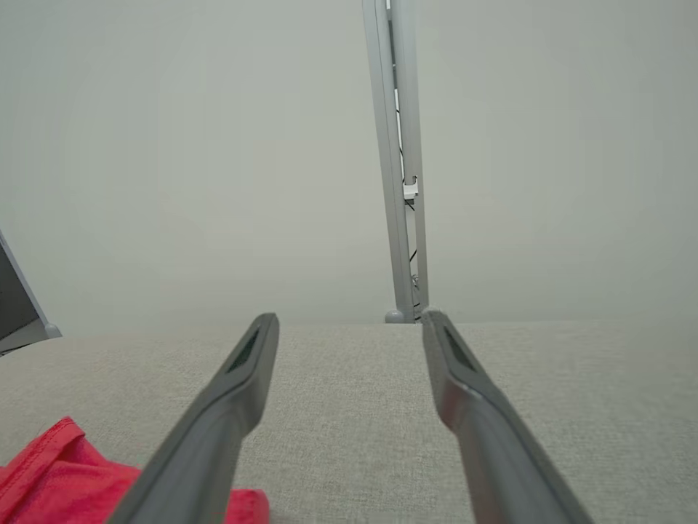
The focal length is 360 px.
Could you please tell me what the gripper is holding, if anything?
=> Nothing; the jaws are open and empty.
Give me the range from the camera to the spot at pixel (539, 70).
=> 56.8 cm
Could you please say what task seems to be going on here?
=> Possibly handling or folding the red fabric.
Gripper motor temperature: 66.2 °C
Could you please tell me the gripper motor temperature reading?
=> 66.2 °C
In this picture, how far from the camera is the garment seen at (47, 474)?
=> 21.4 cm
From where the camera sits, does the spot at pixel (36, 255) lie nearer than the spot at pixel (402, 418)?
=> nope
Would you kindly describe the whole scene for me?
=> Two grey gripper jaws reach over a light, fabric-textured surface, with a piece of red fabric at the lower left. Behind the surface is a plain pale wall, with a grey upright frame carrying some cables near the centre. Part of a dark panel with a grey edge shows at the far left.
